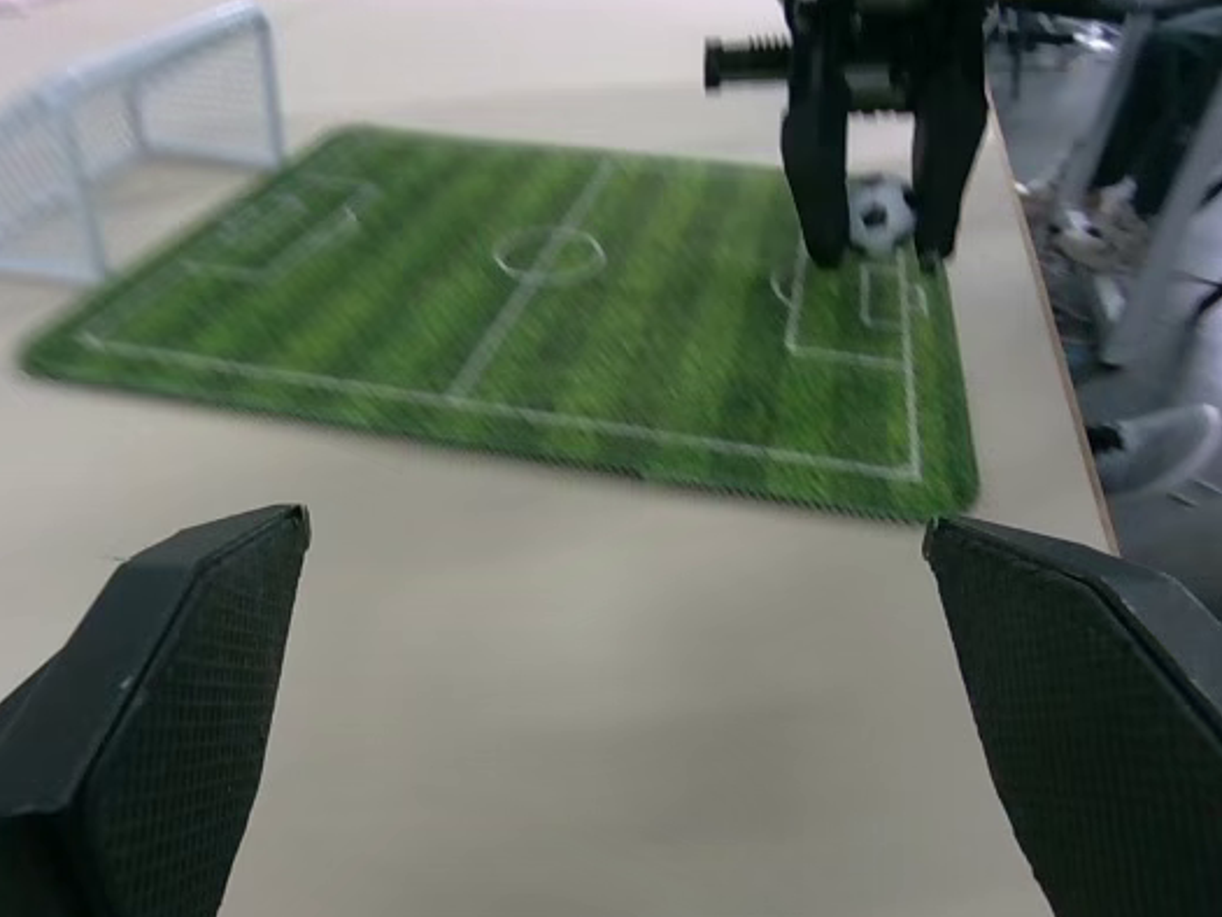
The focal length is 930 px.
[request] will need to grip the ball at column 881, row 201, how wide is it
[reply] It's about 1.7 centimeters across.
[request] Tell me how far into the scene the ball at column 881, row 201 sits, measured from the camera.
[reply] The ball at column 881, row 201 sits about 24.8 centimeters away.
